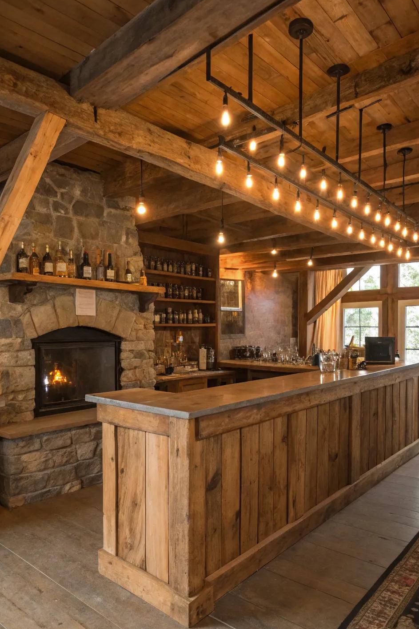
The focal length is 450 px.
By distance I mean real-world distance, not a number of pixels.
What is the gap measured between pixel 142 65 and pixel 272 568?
2781 millimetres

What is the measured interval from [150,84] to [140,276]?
2448 millimetres

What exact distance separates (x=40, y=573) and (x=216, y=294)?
4.69m

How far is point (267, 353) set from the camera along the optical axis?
7733mm

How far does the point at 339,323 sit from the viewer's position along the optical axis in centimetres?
1057

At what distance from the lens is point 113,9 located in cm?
215

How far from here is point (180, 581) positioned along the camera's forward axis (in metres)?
2.14

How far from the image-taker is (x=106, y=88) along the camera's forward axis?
8.04 feet

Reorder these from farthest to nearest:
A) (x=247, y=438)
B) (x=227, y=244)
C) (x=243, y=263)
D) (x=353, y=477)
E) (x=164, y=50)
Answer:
1. (x=243, y=263)
2. (x=227, y=244)
3. (x=353, y=477)
4. (x=247, y=438)
5. (x=164, y=50)

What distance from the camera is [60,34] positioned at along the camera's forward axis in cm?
228

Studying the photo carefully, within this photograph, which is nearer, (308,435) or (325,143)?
(308,435)

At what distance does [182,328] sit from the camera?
6568 mm

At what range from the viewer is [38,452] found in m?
3.62

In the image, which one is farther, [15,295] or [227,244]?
[227,244]

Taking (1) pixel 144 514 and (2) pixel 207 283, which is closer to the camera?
(1) pixel 144 514

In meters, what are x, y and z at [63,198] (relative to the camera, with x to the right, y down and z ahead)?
(-1.31, -1.04, 4.08)

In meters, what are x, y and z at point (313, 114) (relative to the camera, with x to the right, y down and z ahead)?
(0.69, -1.32, 3.01)

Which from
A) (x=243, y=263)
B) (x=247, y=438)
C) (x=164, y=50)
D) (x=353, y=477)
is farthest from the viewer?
(x=243, y=263)

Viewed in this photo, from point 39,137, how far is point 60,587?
2395mm

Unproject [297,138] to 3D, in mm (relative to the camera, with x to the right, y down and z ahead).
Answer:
(507, -1015, 2616)

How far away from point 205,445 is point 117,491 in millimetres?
630

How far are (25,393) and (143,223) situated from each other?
2.58 meters

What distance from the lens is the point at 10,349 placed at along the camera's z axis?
363 cm
